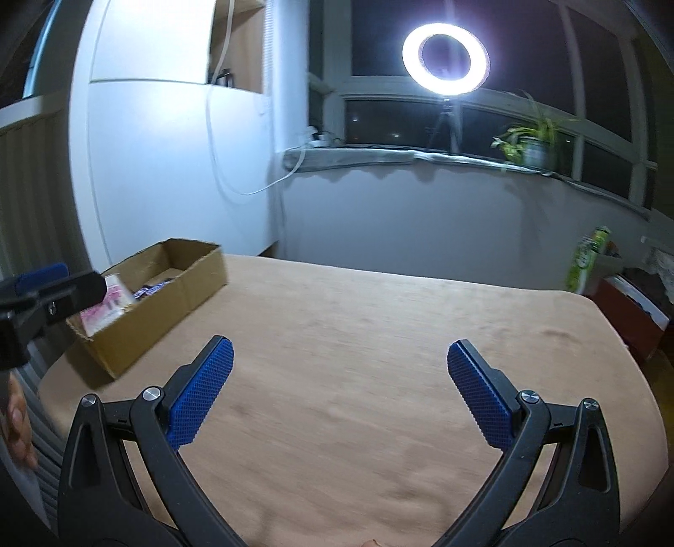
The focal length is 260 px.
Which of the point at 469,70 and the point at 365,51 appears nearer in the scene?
the point at 469,70

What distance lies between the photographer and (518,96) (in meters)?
1.00

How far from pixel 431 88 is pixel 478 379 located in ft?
2.88

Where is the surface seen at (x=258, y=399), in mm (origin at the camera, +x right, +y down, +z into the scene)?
(-73, 122, 206)

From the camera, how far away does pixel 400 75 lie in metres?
1.17

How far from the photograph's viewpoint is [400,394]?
0.21 m

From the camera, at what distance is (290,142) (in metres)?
0.89

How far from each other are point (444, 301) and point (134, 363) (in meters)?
0.42

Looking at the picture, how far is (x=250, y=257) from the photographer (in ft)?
1.58

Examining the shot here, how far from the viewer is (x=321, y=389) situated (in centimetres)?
22.2

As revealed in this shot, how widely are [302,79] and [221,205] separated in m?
0.71

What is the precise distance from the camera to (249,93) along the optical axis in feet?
2.01

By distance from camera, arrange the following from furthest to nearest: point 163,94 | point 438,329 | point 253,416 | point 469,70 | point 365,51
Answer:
1. point 365,51
2. point 469,70
3. point 163,94
4. point 438,329
5. point 253,416

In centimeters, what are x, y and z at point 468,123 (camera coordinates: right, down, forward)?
(75.4, -82.6, 120.1)

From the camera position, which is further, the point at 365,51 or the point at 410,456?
the point at 365,51

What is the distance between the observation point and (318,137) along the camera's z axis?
1.06 metres

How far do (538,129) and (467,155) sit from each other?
0.28m

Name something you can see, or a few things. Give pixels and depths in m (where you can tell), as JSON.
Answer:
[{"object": "table", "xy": [379, 337], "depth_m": 0.288}, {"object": "pale pink-and-white pack", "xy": [108, 305]}]
